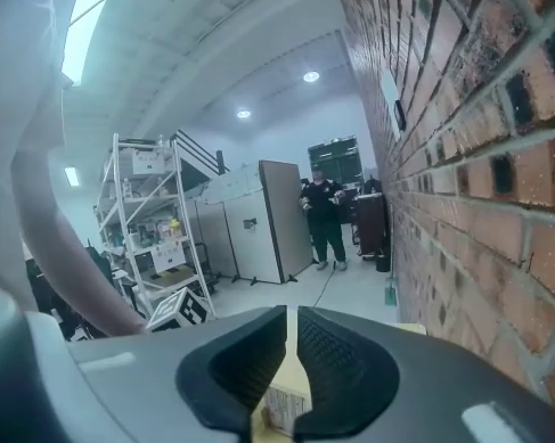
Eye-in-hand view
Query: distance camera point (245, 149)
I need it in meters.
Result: About 5.2 m
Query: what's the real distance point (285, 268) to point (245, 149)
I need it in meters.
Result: About 4.2 m
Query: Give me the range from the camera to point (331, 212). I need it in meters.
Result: About 2.4 m
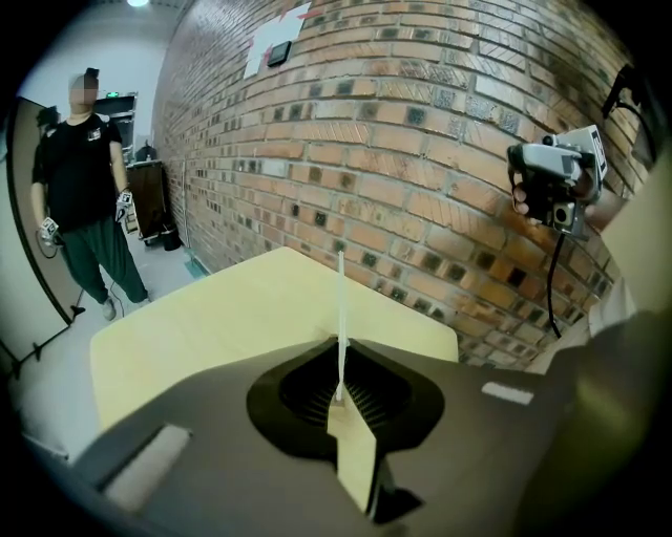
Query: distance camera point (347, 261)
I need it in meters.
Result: About 0.5 m
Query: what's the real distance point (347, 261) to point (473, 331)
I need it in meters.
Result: About 0.4 m
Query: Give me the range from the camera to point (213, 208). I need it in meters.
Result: About 0.8 m
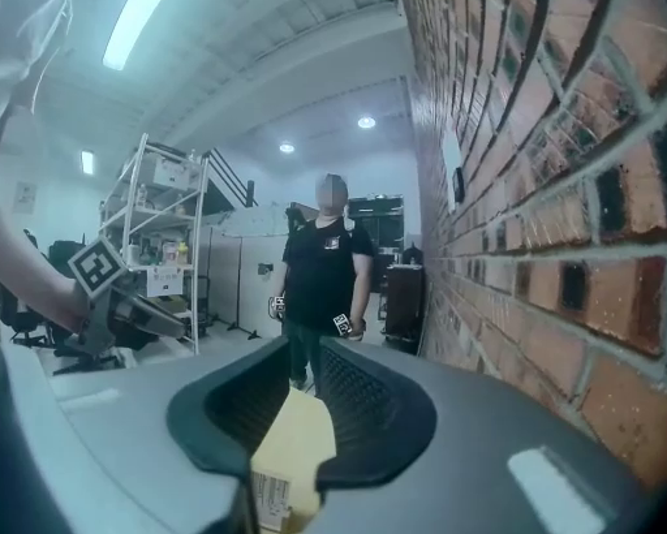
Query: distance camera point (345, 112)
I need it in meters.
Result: About 4.1 m
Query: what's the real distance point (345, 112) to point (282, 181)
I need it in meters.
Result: About 2.5 m
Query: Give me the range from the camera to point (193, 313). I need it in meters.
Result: About 1.4 m
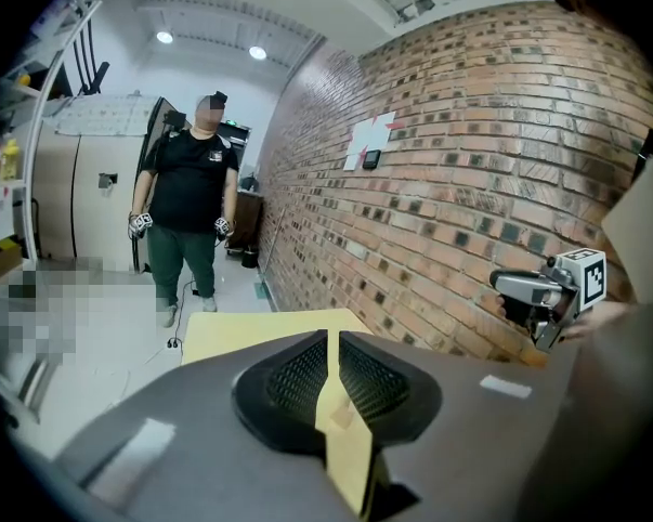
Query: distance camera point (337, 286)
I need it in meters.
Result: About 0.8 m
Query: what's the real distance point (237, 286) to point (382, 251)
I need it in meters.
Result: About 1.8 m
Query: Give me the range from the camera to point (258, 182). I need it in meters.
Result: About 3.2 m
